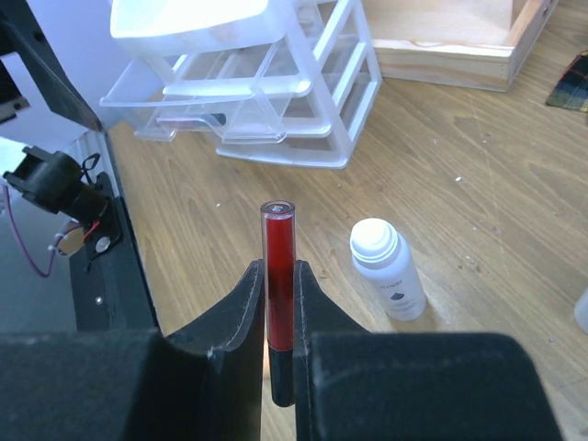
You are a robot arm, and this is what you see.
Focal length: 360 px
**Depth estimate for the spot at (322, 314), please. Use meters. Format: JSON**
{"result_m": 0.089}

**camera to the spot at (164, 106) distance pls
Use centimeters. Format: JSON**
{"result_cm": 36.4}

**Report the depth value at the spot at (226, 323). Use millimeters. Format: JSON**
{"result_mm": 85}

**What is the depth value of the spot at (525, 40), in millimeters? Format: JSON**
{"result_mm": 419}

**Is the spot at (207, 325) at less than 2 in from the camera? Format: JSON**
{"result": false}

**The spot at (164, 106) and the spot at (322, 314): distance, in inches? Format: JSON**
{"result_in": 13.3}

